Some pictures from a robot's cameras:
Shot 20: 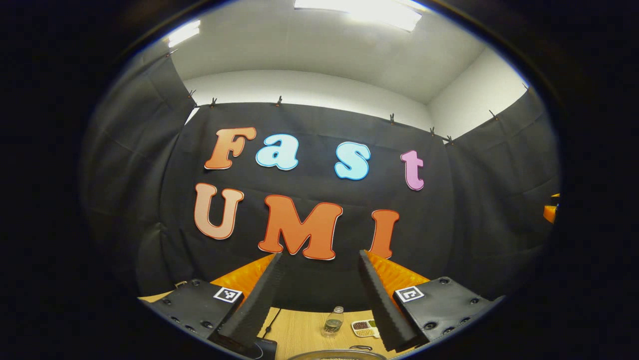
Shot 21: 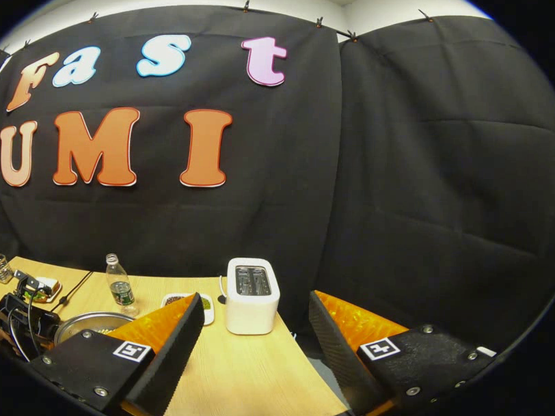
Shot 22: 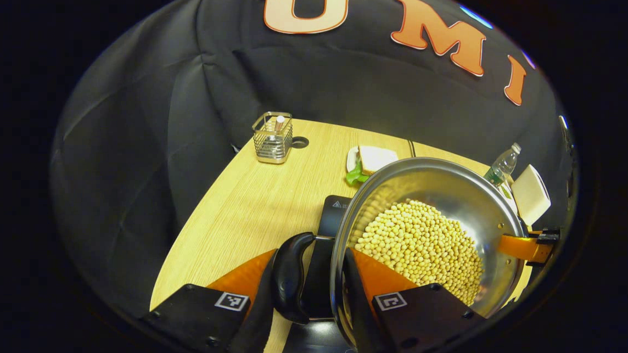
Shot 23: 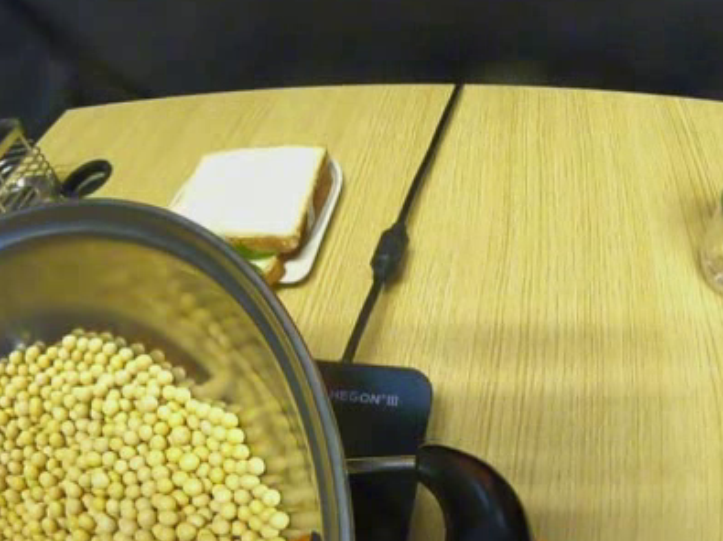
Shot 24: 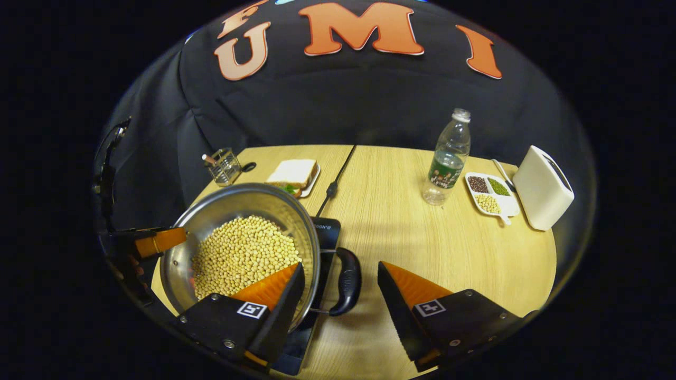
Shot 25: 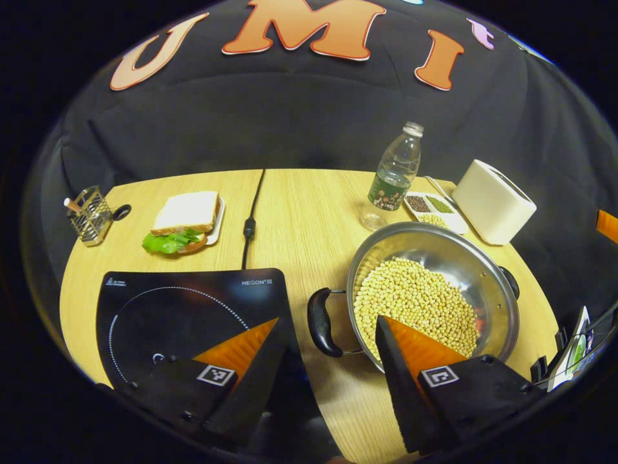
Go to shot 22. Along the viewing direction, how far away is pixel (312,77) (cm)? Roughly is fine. Approximately 47cm.
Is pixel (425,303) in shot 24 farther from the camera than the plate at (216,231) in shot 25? Nope.
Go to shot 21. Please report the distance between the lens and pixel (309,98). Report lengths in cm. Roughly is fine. Approximately 69cm.
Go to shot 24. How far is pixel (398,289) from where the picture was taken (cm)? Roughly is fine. Approximately 9cm.
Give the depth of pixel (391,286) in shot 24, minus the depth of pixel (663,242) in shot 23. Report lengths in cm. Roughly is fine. -25cm.
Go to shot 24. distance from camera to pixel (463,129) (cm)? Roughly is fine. Approximately 20cm.
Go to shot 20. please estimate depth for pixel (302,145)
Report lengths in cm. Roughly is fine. Approximately 65cm.
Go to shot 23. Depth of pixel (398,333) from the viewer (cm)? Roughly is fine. Approximately 35cm.
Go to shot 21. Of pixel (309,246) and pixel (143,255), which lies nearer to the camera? Pixel (143,255).
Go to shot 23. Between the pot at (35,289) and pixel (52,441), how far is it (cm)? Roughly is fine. Approximately 7cm.
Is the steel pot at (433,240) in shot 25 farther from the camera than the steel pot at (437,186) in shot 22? Yep.
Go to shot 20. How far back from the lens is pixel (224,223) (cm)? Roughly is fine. Approximately 57cm.
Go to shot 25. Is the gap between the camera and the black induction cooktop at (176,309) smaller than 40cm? Yep.
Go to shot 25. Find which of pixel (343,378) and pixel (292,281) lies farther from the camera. Pixel (292,281).
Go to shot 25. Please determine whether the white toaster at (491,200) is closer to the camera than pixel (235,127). Yep.
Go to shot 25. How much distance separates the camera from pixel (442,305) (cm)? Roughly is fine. Approximately 22cm.
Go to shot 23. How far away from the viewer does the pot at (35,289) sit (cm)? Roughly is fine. Approximately 20cm.
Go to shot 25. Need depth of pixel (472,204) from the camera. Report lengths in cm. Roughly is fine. Approximately 36cm.
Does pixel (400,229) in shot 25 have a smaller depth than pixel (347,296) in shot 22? Nope.
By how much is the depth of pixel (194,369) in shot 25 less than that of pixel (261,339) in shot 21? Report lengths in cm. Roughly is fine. 38cm.
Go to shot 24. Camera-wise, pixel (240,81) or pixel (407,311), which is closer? Pixel (407,311).
